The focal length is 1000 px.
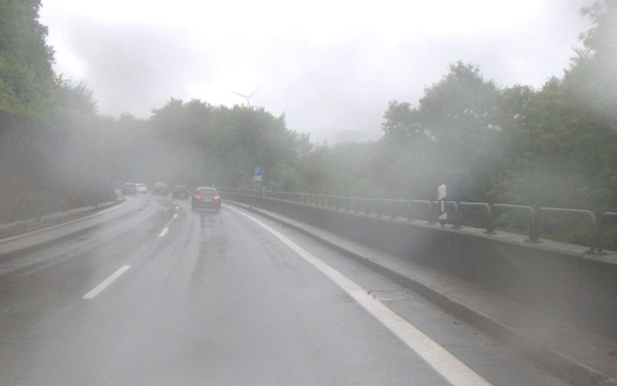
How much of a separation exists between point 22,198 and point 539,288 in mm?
29781

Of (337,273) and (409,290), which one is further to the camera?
(337,273)

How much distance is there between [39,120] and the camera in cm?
5059

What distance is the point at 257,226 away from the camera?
7361 centimetres

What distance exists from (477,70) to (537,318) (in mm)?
53502

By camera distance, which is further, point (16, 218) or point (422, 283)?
point (16, 218)

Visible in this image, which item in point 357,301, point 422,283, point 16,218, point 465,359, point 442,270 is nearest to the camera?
point 465,359

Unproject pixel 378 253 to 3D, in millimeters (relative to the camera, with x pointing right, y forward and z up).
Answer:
(1472, 21280, -1230)

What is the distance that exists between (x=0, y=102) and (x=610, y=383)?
142 feet

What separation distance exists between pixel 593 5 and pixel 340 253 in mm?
14228

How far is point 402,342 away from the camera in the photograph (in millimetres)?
10384

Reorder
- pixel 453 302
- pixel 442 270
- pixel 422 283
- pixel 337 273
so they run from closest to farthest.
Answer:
pixel 453 302 < pixel 422 283 < pixel 442 270 < pixel 337 273

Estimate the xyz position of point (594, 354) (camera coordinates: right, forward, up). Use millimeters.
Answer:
(2360, 8369, -1272)

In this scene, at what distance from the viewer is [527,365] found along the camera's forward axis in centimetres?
878

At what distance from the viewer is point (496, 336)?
1036cm

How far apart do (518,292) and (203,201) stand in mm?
48934

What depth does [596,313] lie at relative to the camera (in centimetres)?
952

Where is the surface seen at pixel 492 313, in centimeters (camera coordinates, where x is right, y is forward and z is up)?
(200, 1097, -125)

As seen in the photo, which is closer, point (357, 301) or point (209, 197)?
point (357, 301)

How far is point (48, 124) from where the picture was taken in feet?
168

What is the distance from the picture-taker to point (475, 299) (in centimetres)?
1247

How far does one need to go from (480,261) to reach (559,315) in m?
3.45

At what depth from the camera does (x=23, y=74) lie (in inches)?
2536
